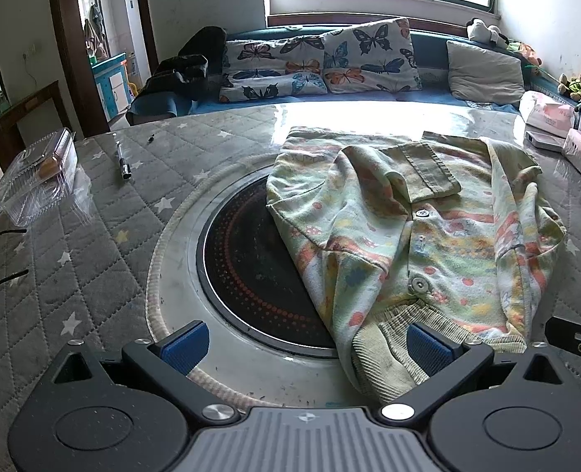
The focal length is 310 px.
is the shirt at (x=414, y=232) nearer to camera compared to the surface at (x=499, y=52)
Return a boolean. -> True
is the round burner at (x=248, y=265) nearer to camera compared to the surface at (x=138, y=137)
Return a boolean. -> True
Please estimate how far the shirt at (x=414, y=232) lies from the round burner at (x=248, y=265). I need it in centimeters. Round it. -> 14 centimeters.
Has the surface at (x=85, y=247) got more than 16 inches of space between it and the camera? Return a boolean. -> False
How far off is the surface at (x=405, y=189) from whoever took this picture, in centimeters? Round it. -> 27 centimeters.
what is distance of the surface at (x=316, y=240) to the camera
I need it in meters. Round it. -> 0.24 meters.
